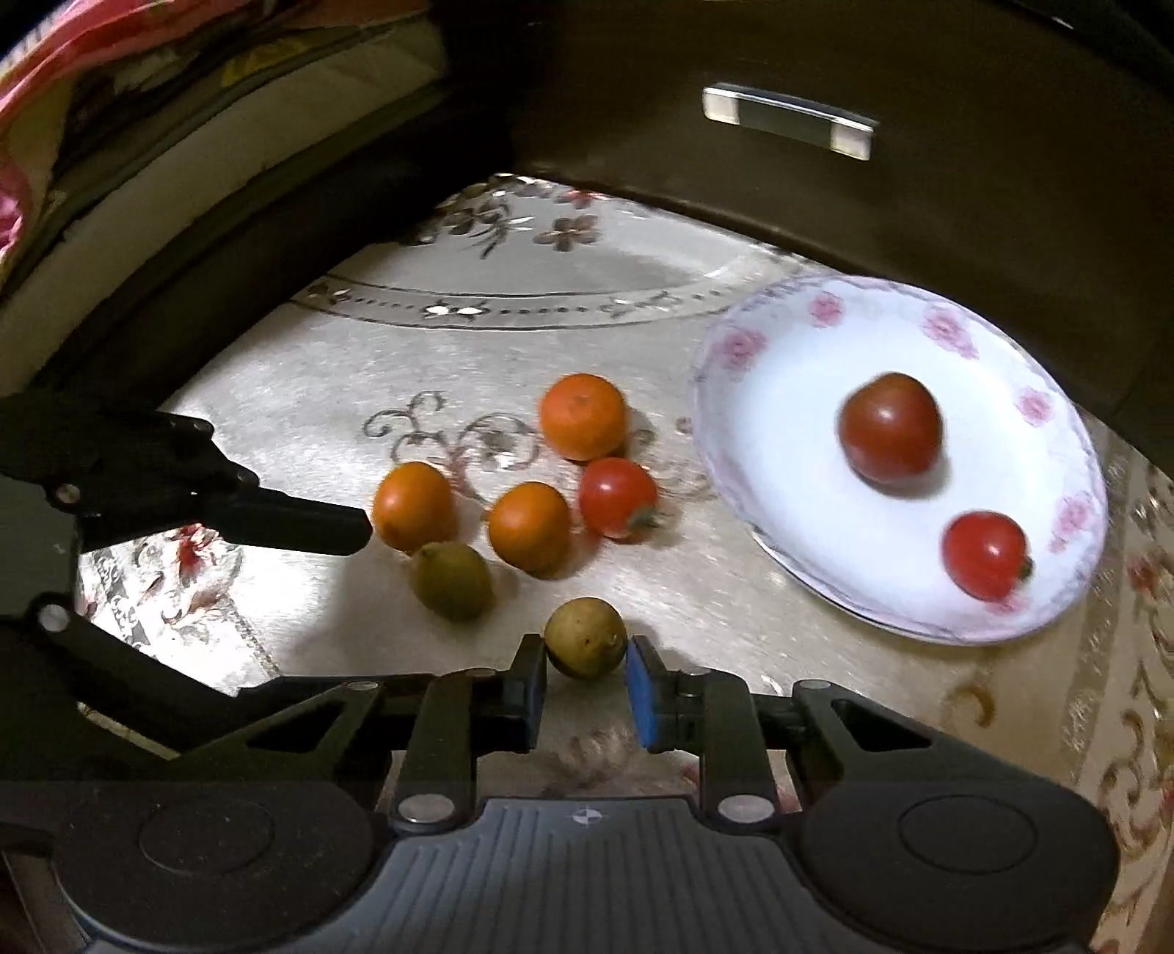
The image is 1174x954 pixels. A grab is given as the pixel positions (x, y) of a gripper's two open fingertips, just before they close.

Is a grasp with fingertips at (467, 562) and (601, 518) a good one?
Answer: No

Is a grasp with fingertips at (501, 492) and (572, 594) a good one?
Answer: Yes

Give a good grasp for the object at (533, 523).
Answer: [[485, 509], [586, 576]]

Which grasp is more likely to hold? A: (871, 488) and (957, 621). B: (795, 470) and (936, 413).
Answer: B

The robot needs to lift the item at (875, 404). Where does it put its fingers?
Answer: [[812, 415], [949, 491]]

